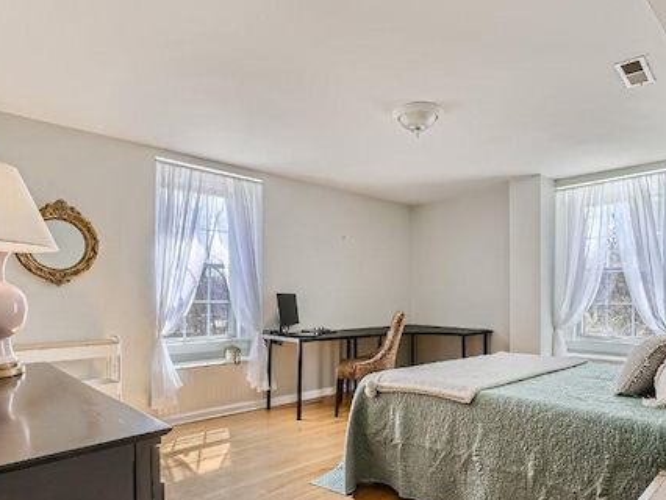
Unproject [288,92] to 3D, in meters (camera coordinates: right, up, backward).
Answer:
(-0.26, 0.93, -2.95)

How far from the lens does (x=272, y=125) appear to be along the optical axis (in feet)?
11.5

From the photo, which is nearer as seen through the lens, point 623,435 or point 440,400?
point 623,435

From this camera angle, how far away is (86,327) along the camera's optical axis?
145 inches

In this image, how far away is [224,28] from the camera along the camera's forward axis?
2.29 meters

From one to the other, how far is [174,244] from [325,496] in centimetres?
249

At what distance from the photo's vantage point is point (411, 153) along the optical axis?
4113mm

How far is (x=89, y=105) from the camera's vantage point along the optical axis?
3254 millimetres

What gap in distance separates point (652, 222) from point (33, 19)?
4657 millimetres

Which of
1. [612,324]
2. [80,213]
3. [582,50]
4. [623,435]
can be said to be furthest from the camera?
[612,324]

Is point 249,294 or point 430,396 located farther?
point 249,294

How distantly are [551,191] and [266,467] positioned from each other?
3792 mm

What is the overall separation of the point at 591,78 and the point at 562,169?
2.01 meters

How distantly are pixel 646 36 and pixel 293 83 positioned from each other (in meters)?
1.77

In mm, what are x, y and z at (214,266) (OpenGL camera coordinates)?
(-1092, -169, -4515)

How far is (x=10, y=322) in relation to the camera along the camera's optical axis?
1.43 metres

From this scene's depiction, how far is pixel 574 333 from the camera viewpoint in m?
4.71

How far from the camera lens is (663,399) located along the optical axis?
1935 mm

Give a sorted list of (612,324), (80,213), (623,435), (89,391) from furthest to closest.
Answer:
(612,324) → (80,213) → (623,435) → (89,391)

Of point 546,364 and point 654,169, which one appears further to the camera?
point 654,169

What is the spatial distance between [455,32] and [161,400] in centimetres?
341

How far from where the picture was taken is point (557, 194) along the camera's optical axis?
486 centimetres

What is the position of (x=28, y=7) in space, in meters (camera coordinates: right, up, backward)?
(-1.28, 1.02, -2.18)
